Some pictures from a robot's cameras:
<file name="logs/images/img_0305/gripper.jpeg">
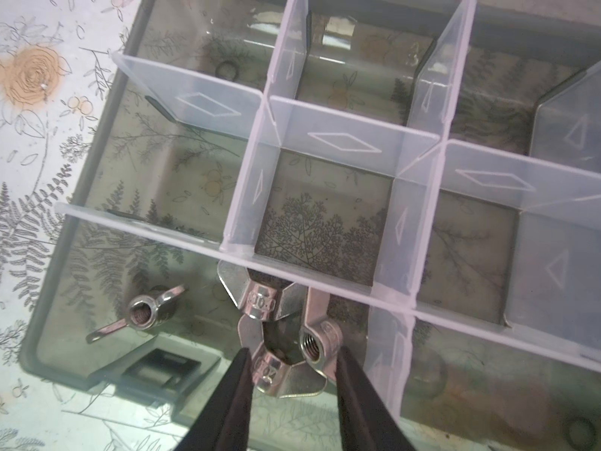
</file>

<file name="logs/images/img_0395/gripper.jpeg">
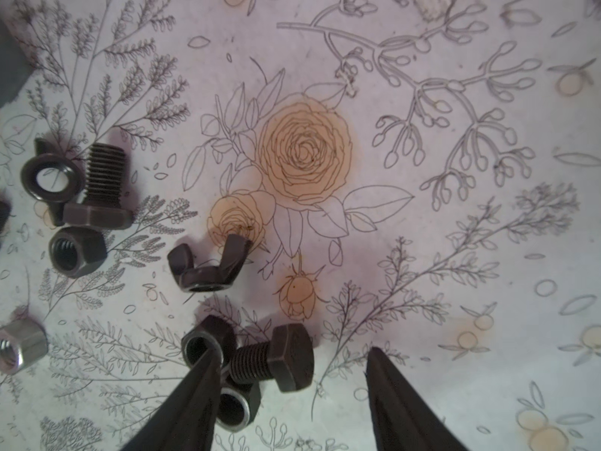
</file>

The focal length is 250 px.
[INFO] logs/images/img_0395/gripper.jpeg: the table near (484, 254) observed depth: 4 inches.
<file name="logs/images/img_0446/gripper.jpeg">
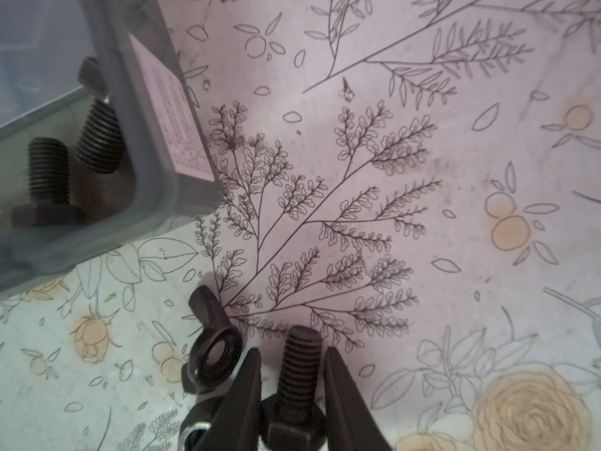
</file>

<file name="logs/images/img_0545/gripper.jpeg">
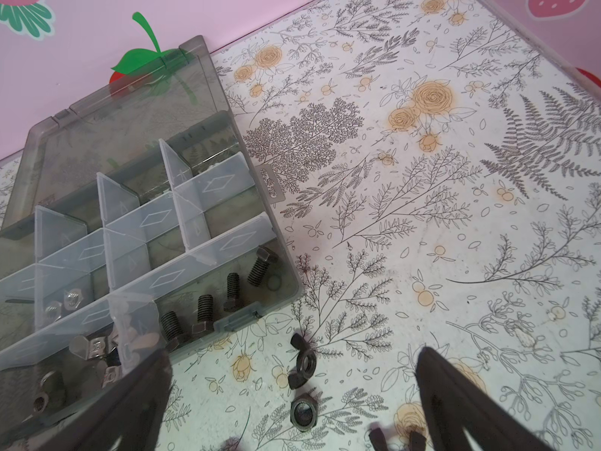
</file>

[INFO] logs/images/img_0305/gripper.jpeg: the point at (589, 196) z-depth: 4 inches.
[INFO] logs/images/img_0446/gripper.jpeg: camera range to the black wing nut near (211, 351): 4 inches.
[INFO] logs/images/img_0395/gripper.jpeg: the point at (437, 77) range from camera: 4 inches.
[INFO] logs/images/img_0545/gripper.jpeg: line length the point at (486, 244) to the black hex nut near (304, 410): 8 inches.
